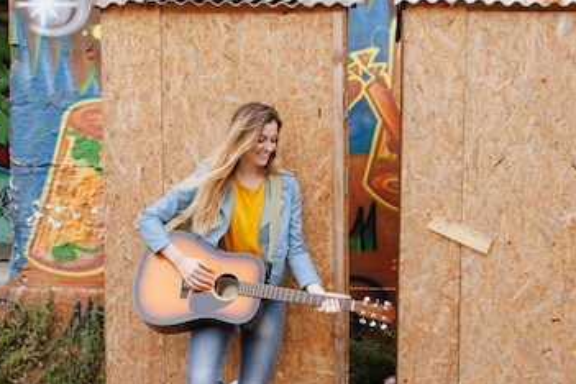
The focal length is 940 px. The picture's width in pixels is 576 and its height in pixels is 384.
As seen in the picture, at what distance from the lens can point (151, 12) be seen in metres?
4.56

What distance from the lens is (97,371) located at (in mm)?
6393

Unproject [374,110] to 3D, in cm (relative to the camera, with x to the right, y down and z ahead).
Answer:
(58, -54, 623)

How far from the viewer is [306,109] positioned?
4556 mm

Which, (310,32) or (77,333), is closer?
(310,32)

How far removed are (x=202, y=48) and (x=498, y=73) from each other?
141cm

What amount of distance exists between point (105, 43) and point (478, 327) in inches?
88.5

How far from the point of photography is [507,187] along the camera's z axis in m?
4.39

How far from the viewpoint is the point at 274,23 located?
14.9 feet

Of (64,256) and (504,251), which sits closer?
(504,251)

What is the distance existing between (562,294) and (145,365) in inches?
80.9

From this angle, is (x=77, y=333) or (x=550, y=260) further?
(x=77, y=333)

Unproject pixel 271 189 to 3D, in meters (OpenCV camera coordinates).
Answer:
(-0.07, -0.01, 4.36)

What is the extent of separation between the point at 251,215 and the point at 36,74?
2871 mm

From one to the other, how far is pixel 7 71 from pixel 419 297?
6624 millimetres

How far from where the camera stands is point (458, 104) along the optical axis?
4.40m

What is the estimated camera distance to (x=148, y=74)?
4592 millimetres

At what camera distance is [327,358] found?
180 inches

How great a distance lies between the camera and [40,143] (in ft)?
21.8

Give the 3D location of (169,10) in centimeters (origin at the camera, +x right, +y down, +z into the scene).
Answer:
(-56, -86, 456)

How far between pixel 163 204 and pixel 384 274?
7.60 feet
